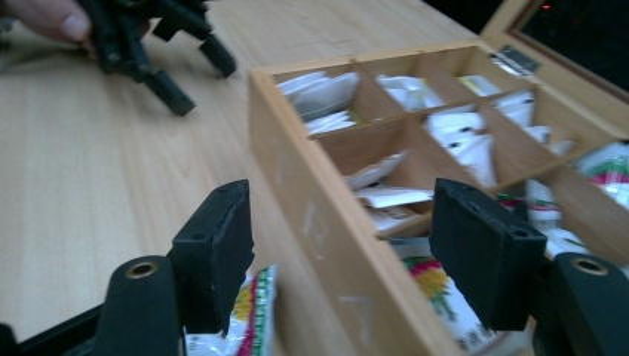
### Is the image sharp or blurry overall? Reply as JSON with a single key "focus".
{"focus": "blurry"}

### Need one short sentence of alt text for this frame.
Black gripper fingers near a compartmented wooden box of packets on a wooden table.

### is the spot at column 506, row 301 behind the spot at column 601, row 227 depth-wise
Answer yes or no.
No

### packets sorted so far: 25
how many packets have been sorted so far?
25 packets

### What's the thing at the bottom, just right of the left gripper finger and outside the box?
It's a small, shiny packet with a colourful print.

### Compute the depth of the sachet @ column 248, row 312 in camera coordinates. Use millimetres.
179 millimetres

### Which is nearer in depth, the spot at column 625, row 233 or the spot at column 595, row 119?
The spot at column 625, row 233

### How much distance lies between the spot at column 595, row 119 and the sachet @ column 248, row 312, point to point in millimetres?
277 millimetres

